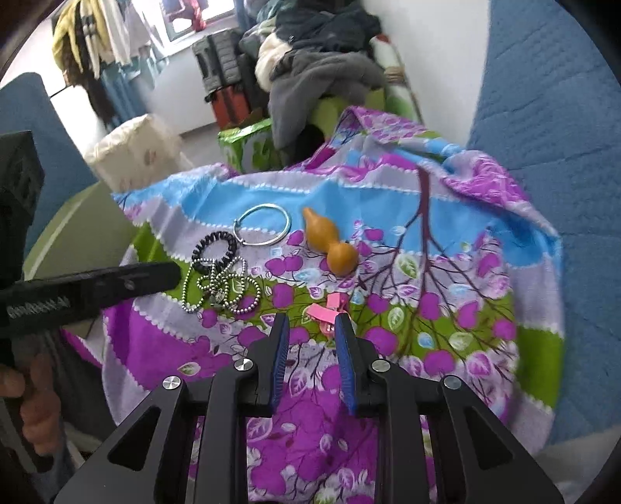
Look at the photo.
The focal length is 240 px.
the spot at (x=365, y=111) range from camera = 43.2 centimetres
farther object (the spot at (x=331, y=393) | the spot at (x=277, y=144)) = the spot at (x=277, y=144)
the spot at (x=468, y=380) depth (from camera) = 11.8 centimetres
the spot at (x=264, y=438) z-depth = 12.4 centimetres
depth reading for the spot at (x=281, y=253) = 22.4 centimetres
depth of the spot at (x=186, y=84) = 151.4 centimetres
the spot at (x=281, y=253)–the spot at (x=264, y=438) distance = 16.0 centimetres
